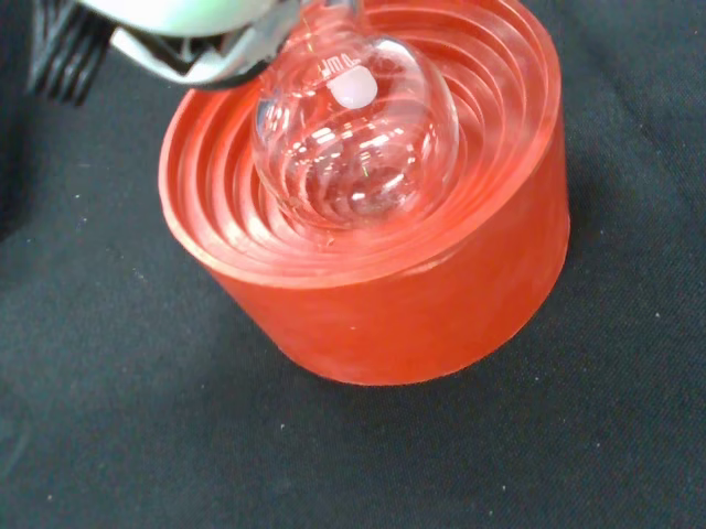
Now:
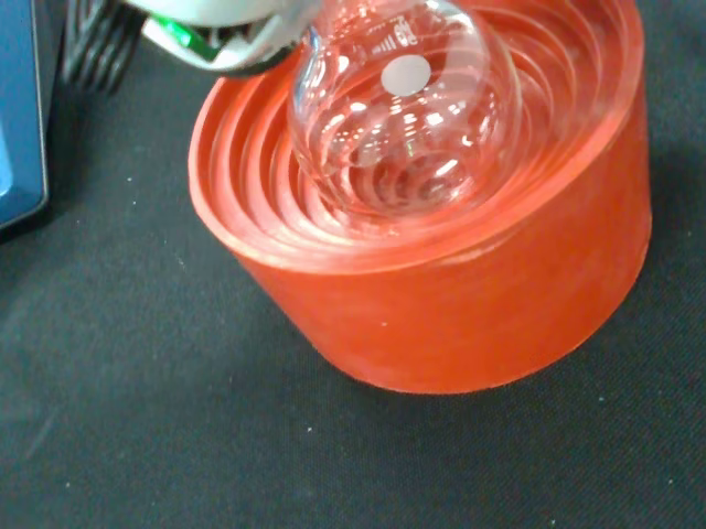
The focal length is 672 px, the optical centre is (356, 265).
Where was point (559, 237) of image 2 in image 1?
[499, 245]
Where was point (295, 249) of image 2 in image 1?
[267, 265]
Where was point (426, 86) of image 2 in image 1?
[374, 113]
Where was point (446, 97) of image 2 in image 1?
[391, 122]
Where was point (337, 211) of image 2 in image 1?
[296, 224]
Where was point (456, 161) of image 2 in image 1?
[402, 176]
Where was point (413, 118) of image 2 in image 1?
[363, 141]
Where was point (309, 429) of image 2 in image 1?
[282, 425]
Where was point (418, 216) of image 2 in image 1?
[371, 227]
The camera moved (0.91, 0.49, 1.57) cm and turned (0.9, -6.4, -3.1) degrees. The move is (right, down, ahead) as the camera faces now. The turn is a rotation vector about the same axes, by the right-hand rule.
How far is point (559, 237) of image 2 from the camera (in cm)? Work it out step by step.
Same point in image 1: (499, 245)
Lens distortion: small
With the camera's turn undone = (499, 245) rotated by (-0.9, 6.4, 3.1) degrees = (580, 265)
Disparity in y = 265 − 237 = 28 px
Pixels from centre = 265 − 265 = 0 px
Depth = (focal length × move down − pixels from centre × move ahead) ÷ disparity = (672 × 0.49 − 0 × 1.57) ÷ 28 = (329.28 − 0) ÷ 28 = 329.28 ÷ 28 = 11.8 cm
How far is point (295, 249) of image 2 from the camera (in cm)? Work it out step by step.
Same point in image 1: (267, 265)
Lens distortion: small
With the camera's turn undone = (267, 265) rotated by (-0.9, 6.4, 3.1) degrees = (342, 273)
Disparity in x = 342 − 295 = 47 px
Pixels from centre = 342 − 356 = -14 px
Depth = (focal length × move right − pixels from centre × move ahead) ÷ disparity = (672 × 0.91 − (-14) × 1.57) ÷ 47 = (611.52 − (-21.98)) ÷ 47 = 633.5 ÷ 47 = 13.5 cm
